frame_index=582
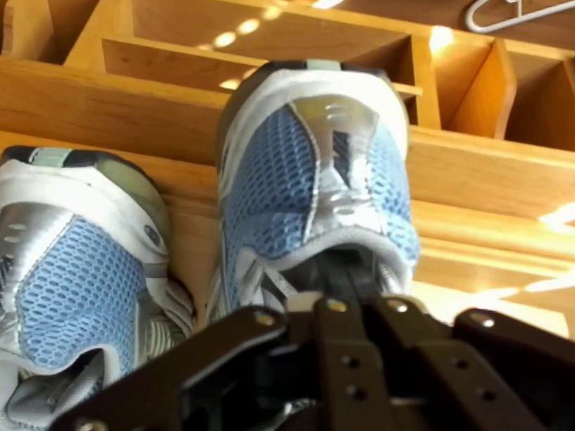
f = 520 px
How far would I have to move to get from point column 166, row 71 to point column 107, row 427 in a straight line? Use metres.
About 0.38 m
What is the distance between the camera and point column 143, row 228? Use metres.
About 0.24 m
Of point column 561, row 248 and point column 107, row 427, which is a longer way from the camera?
Point column 561, row 248
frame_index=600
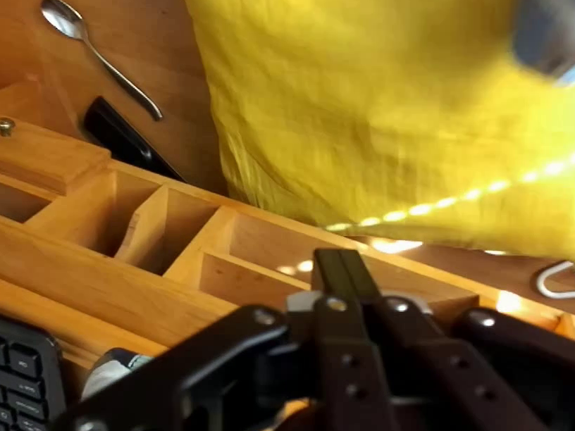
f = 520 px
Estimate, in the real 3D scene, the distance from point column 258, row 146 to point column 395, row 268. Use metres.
About 0.20 m
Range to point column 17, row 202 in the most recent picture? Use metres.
About 0.51 m
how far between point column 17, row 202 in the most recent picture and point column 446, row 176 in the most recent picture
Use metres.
About 0.43 m
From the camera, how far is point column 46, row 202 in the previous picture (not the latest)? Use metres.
About 0.21 m
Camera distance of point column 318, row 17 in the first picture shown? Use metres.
About 0.47 m
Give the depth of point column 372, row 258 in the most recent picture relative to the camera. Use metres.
About 0.53 m
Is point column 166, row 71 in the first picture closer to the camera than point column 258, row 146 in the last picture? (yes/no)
Yes
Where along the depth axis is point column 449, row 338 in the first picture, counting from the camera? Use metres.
About 0.12 m
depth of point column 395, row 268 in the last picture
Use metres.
About 0.53 m
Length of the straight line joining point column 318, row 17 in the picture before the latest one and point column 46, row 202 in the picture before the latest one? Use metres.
About 0.34 m
